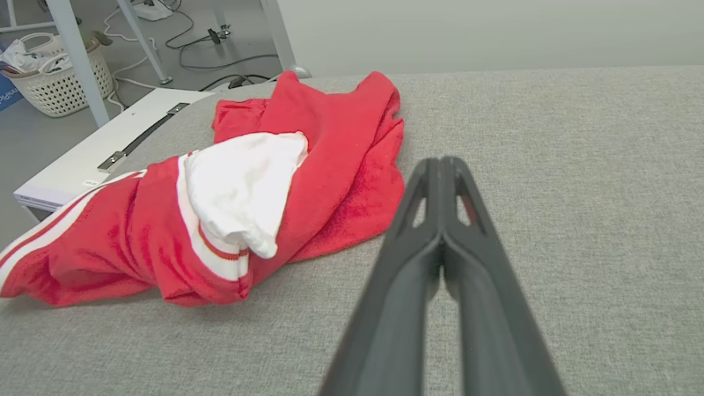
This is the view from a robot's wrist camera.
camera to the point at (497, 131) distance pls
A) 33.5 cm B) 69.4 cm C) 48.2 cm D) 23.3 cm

A

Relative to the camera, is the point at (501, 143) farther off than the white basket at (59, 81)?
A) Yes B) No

B

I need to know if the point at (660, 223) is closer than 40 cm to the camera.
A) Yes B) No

A

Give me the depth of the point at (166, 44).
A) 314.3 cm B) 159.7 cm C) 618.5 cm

B

